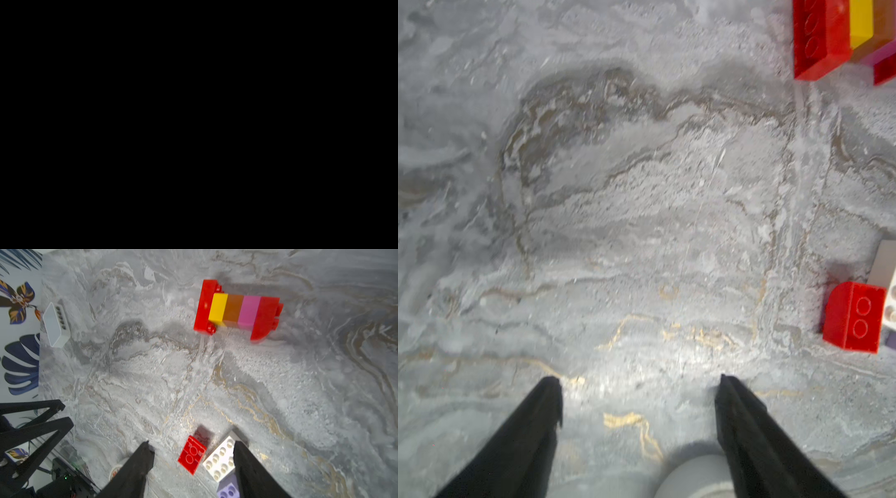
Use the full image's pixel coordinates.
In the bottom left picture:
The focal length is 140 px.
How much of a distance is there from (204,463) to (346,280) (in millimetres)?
278

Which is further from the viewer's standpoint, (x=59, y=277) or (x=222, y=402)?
(x=59, y=277)

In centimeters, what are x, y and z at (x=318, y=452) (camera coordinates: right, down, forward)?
(15.2, 9.2, 16.8)

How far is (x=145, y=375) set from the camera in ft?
0.911

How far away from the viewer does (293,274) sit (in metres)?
0.174

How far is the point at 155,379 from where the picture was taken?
267 millimetres

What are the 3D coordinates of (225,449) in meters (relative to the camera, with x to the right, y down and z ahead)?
(0.046, 0.103, 0.196)

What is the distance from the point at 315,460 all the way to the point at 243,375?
0.127 m

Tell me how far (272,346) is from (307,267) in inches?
3.70

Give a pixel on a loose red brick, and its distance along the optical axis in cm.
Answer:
[191, 455], 21.8 cm

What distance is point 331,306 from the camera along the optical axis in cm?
16.0

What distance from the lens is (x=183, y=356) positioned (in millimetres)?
241

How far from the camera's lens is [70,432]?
405mm

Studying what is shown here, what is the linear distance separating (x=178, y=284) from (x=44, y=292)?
0.493 metres

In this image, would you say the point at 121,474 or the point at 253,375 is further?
the point at 253,375

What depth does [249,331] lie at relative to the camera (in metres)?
0.197

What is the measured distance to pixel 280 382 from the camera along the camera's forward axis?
18.3cm

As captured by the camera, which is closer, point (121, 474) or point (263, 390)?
point (121, 474)

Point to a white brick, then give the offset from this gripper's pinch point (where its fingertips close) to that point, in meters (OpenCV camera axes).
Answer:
(219, 459), offset (0.037, 0.068, 0.105)
